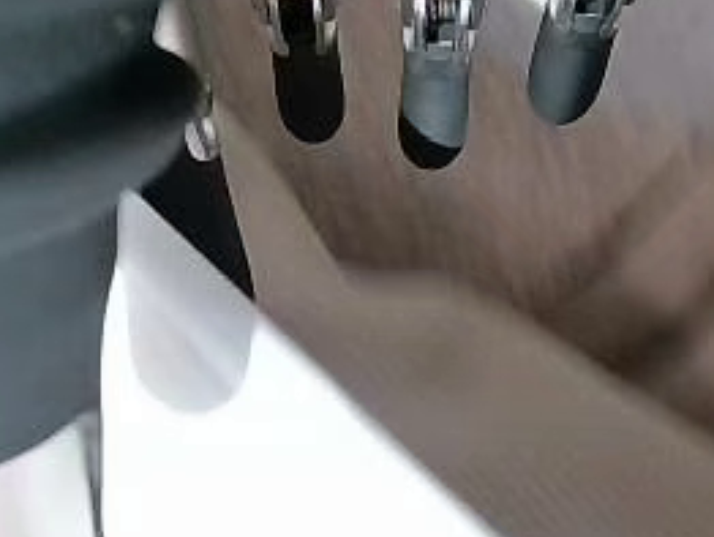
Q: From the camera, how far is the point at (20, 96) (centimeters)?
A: 5.3
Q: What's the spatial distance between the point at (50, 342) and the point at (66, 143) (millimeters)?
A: 16
